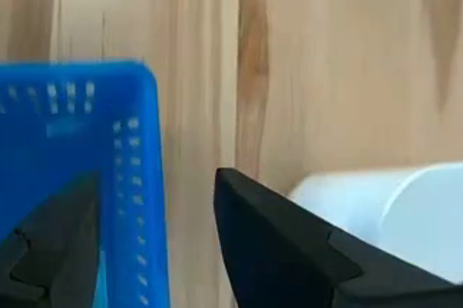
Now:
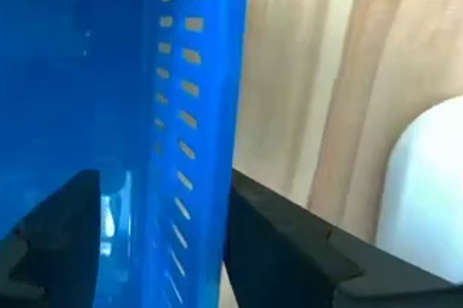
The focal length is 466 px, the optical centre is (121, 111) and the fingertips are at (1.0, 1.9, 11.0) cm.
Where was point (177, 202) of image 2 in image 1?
[140, 254]
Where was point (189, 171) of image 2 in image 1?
[144, 228]
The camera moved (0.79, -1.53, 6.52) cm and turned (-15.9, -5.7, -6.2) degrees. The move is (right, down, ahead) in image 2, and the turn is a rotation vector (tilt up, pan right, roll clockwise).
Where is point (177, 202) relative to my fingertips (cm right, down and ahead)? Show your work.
In image 1: (140, 254)
Lens distortion: small
With the camera's turn undone = (140, 254) rotated by (15.9, 5.7, 6.2) degrees = (177, 125)
Parallax in y = 125 - 202 = -77 px
Pixels from centre = 125 - 111 = 14 px
Depth = (focal length * move down - pixels from centre * move ahead) / parallax = (466 * (-1.53) - 14 * 6.52) / (-77) = (-712.98 - 91.28) / (-77) = -804.26 / (-77) = 10.4 cm
Right of the camera = (x - centre x) * depth / focal length = (177 - 121) * 10.4 / 466 = 1.2 cm
Down from the camera = (y - centre y) * depth / focal length = (202 - 111) * 10.4 / 466 = 2.0 cm
From the fingertips = (right, down, depth) - fingertips = (1.2, 2.0, 10.4) - (1.0, 1.9, 11.0) = (0.2, 0.1, -0.6) cm
Would the fingertips close on that exact spot? yes
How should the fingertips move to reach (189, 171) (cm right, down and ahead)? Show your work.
In image 1: (144, 228)
Lens distortion: small
With the camera's turn undone = (144, 228) rotated by (15.9, 5.7, 6.2) degrees = (184, 101)
Parallax in y = 101 - 171 = -70 px
Pixels from centre = 101 - 111 = -10 px
Depth = (focal length * move down - pixels from centre * move ahead) / parallax = (466 * (-1.53) - (-10) * 6.52) / (-70) = (-712.98 - (-65.2)) / (-70) = -647.78 / (-70) = 9.3 cm
Right of the camera = (x - centre x) * depth / focal length = (189 - 121) * 9.3 / 466 = 1.4 cm
Down from the camera = (y - centre y) * depth / focal length = (171 - 111) * 9.3 / 466 = 1.2 cm
From the fingertips = (right, down, depth) - fingertips = (1.4, 1.2, 9.3) - (1.0, 1.9, 11.0) = (0.4, -0.7, -1.7) cm
Would the fingertips close on that exact spot? maybe
